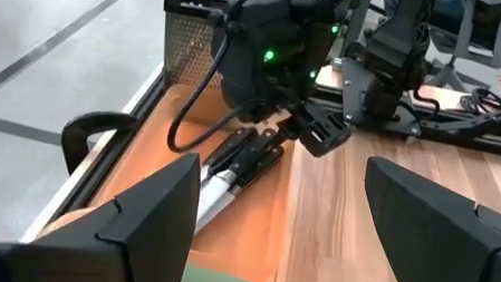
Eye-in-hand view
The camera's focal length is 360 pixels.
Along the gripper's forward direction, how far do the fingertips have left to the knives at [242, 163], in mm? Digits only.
342
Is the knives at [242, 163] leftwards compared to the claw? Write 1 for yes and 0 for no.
1
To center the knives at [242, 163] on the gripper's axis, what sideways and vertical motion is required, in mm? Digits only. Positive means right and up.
(-27, -171)
